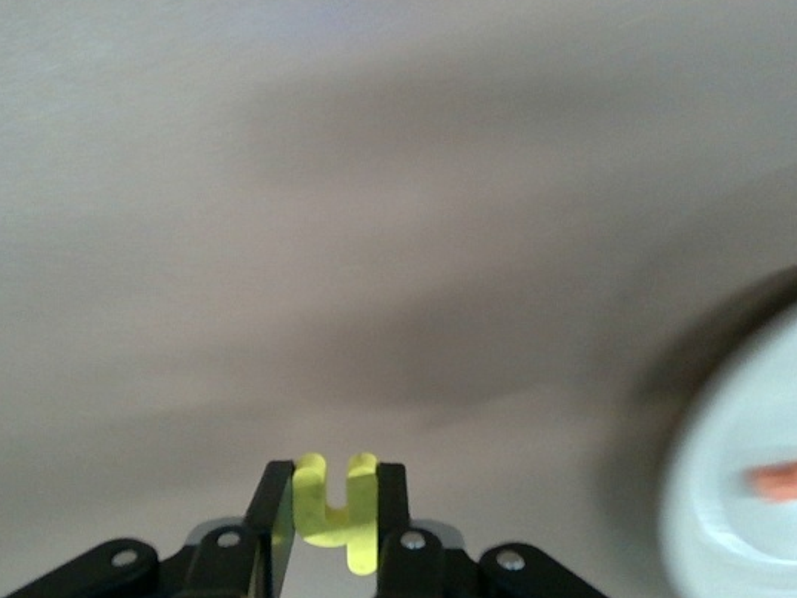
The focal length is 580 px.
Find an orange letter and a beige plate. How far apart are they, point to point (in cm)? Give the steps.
Orange letter: pixel (787, 481), depth ≈ 24.3 cm
Beige plate: pixel (742, 567), depth ≈ 26.1 cm
Gap in the image plane ≈ 4.6 cm
Depth gap = 26.1 - 24.3 = 1.8 cm
Straight-line distance = √(gap in the image plane² + depth gap²) = √(4.6² + 1.8²) = 4.9 cm
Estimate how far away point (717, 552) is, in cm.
25.5
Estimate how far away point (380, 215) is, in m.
0.203
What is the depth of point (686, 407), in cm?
23.9
